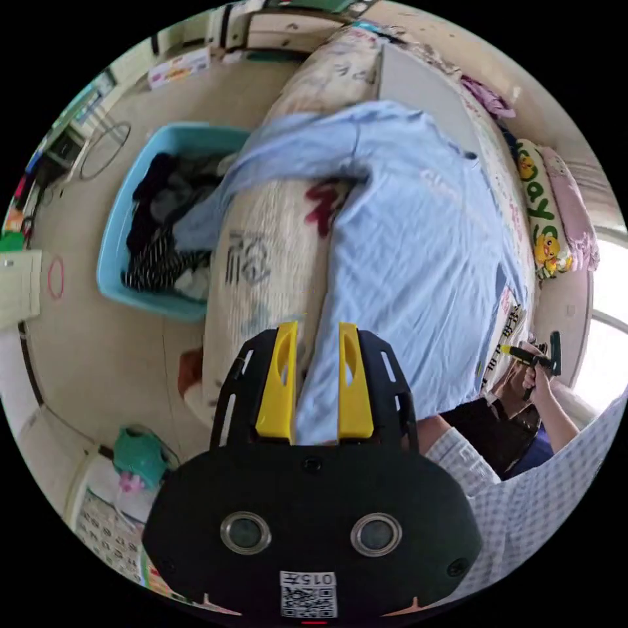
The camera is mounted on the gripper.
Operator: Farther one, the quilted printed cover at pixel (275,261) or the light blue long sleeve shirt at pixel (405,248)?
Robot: The light blue long sleeve shirt
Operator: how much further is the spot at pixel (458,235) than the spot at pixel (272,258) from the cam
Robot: ~0.080 metres
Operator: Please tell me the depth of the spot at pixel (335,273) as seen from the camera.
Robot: ~0.249 metres
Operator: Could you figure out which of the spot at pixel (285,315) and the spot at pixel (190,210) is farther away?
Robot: The spot at pixel (190,210)
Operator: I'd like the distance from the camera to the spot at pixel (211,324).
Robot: ~0.255 metres
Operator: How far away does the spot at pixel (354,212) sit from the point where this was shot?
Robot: ~0.235 metres
